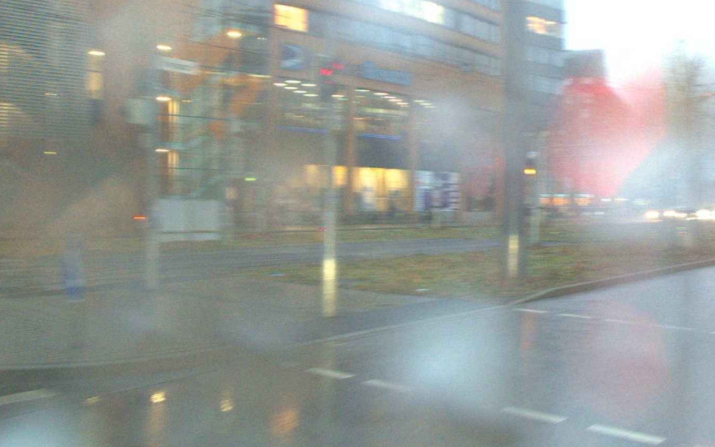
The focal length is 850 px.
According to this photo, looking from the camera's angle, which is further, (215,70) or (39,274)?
(215,70)

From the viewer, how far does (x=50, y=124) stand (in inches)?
1850

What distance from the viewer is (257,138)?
111ft

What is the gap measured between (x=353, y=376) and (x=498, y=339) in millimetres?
2533

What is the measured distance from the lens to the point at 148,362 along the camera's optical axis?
303 inches

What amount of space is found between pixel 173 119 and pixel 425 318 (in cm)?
552

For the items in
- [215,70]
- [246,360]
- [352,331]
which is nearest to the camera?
[246,360]

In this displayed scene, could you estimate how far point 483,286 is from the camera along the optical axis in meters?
13.6

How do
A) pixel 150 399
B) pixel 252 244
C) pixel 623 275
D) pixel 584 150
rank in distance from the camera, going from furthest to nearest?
pixel 584 150 → pixel 252 244 → pixel 623 275 → pixel 150 399

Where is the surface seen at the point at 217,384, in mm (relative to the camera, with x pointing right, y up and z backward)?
(-1264, -1393, -7882)

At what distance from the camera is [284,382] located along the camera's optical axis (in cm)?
730

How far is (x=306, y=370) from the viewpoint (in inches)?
301

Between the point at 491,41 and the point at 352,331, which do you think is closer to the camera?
the point at 352,331

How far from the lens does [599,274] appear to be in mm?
15951

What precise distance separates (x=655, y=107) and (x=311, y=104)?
15.1 metres

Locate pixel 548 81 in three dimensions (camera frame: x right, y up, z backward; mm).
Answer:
(6266, 4454, -27483)

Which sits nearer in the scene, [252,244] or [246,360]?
[246,360]

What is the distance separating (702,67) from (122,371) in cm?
1965

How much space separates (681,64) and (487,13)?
7.17 metres

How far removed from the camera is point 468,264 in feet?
64.6

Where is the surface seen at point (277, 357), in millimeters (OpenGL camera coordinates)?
(-768, -1240, -8366)

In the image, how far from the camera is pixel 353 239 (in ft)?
109

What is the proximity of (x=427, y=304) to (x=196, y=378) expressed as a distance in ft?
16.0
